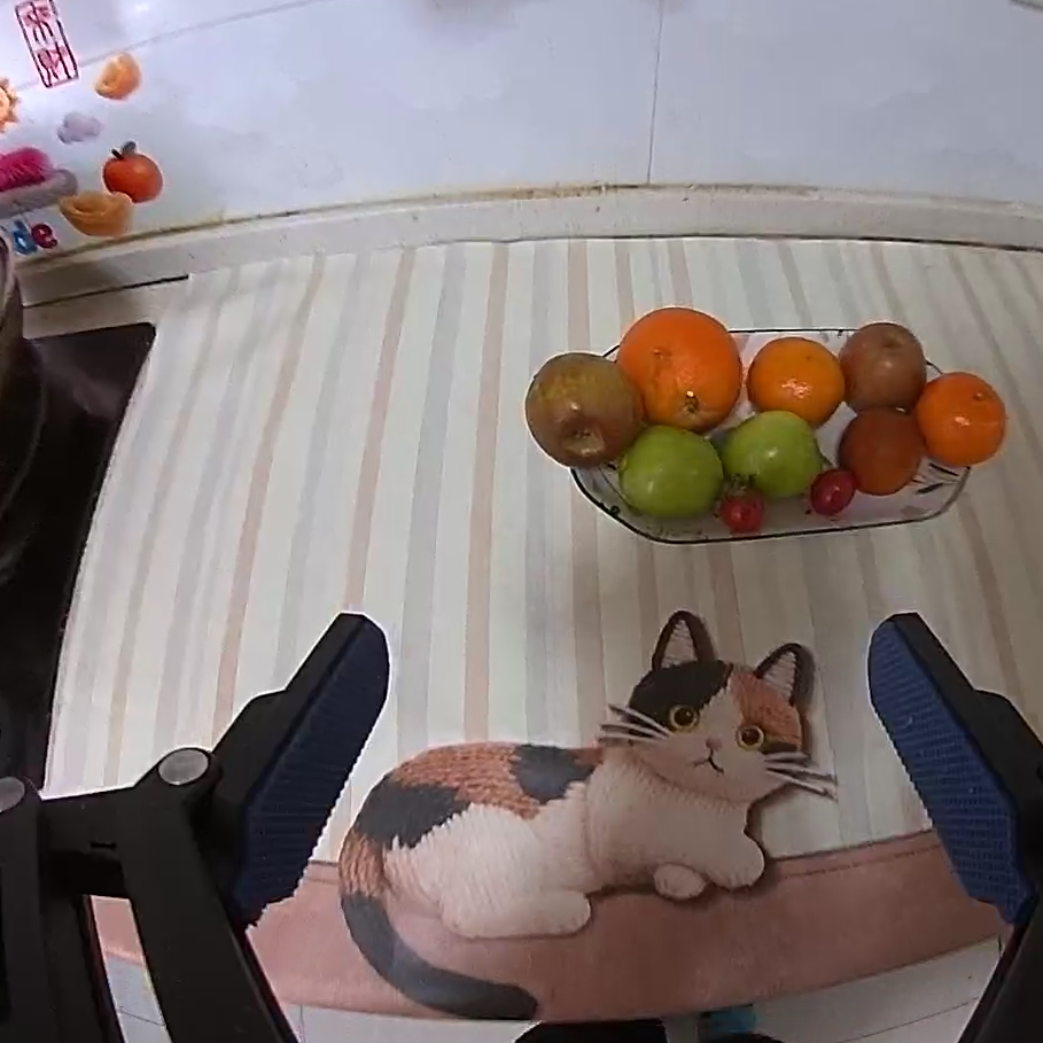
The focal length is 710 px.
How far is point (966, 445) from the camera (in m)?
0.397
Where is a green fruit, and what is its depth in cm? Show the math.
Position in the image: (776, 452)
Opposite edges: (729, 476), (814, 437)
Apparent span = √((814 − 729)² + (476 − 437)²) = 94 px
Actual span ≈ 5.6 cm
Depth = focal length × actual span ÷ apparent span = 710 × 5.6 ÷ 94 = 42.3 cm
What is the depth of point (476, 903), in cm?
29.9
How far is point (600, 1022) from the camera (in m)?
0.270
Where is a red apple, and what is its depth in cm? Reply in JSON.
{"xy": [132, 173], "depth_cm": 46.1}
